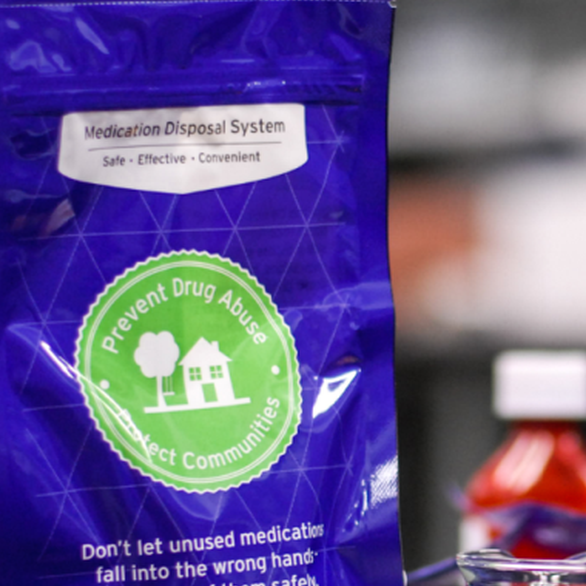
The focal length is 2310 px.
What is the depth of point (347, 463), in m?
0.614
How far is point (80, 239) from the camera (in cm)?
59.7
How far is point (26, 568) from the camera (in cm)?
58.7
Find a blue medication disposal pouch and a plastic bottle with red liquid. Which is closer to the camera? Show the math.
Blue medication disposal pouch: pixel (191, 406), depth ≈ 59.9 cm
Plastic bottle with red liquid: pixel (542, 444), depth ≈ 85.3 cm
Comparison: 59.9 < 85.3
Closer: blue medication disposal pouch
